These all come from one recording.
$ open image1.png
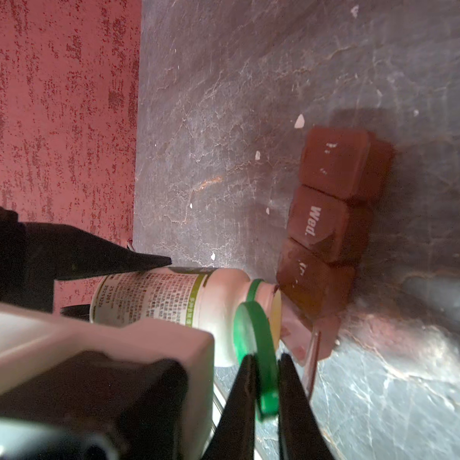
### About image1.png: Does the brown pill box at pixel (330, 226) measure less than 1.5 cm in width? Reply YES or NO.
NO.

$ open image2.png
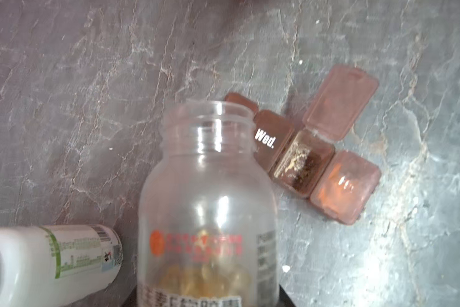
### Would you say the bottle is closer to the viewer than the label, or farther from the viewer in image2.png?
closer

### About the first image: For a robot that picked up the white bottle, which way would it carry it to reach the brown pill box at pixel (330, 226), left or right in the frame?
right

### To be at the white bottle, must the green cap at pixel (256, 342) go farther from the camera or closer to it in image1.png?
farther

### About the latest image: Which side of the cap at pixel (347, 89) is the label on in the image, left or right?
left

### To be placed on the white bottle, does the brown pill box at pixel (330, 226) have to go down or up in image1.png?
down

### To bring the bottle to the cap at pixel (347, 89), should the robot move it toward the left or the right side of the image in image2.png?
right

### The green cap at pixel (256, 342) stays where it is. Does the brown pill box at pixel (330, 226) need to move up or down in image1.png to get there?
down

